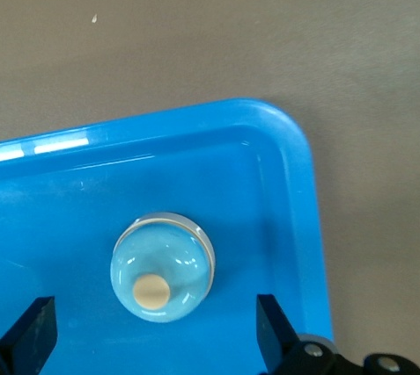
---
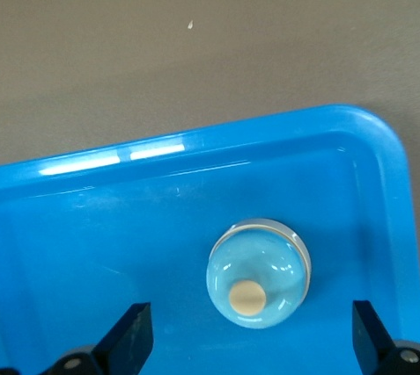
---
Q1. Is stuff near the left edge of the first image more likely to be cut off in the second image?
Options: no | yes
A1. no

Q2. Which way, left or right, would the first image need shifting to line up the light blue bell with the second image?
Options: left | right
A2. right

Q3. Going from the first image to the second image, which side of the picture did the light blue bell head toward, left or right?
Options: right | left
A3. right

